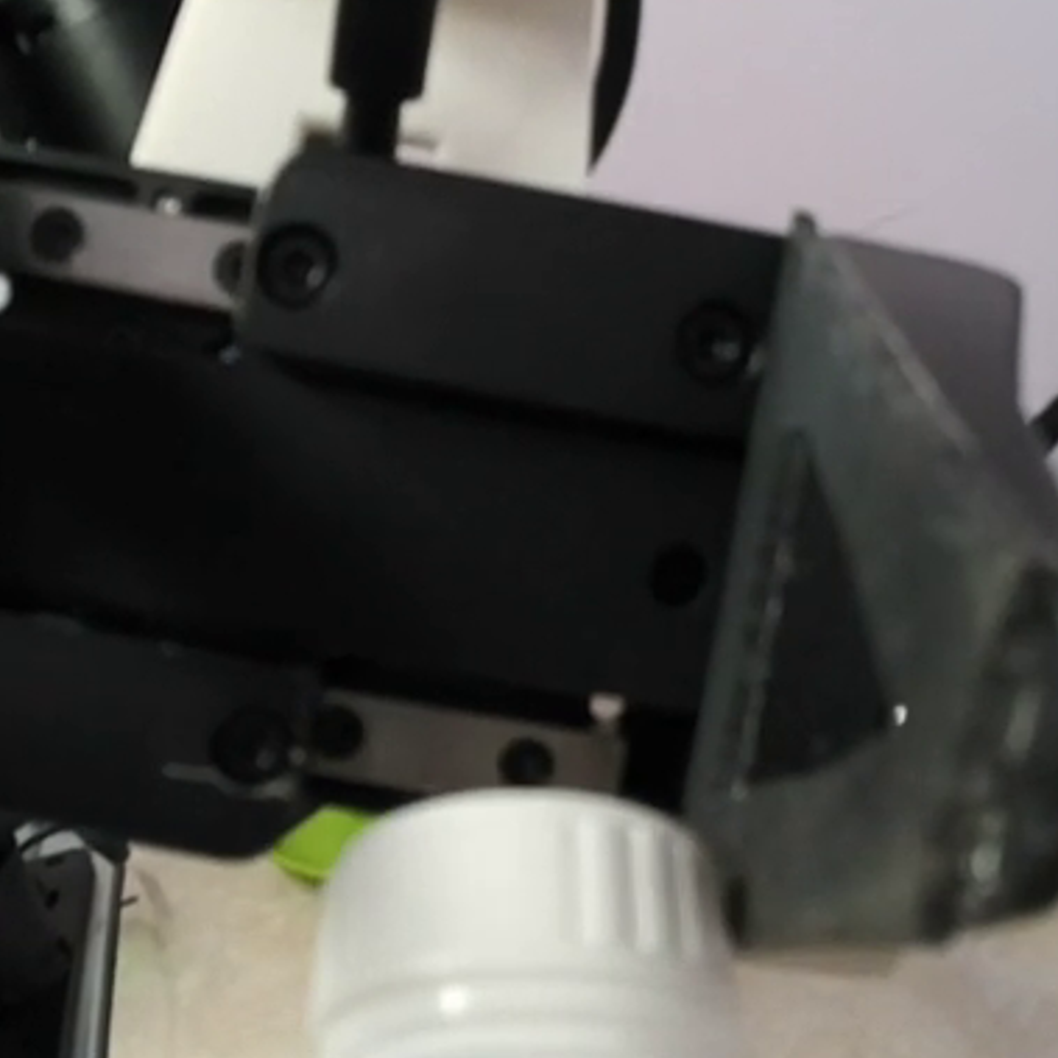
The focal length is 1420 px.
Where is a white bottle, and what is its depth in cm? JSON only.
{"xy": [523, 964], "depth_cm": 8.3}
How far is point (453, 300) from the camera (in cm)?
12.6
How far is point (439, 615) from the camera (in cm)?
13.4
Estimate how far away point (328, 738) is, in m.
0.137
